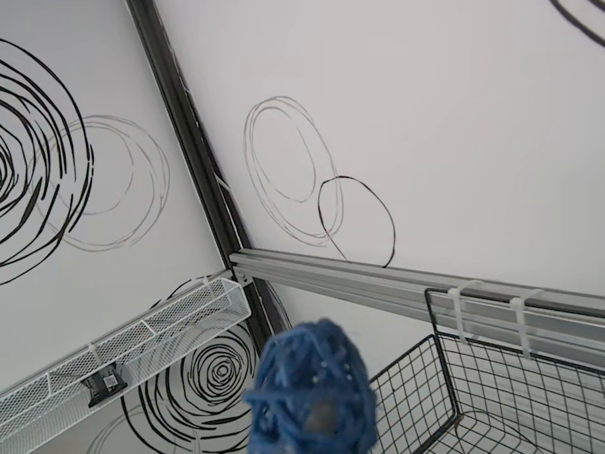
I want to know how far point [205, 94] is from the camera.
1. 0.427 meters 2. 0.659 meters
2
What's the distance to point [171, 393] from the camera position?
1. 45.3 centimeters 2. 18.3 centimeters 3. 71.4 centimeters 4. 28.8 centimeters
3
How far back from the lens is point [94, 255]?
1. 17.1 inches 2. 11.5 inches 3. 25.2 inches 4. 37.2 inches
3
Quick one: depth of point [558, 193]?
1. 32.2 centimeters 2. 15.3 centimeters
1
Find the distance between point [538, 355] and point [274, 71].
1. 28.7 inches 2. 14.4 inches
2
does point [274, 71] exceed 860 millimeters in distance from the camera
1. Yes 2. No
2
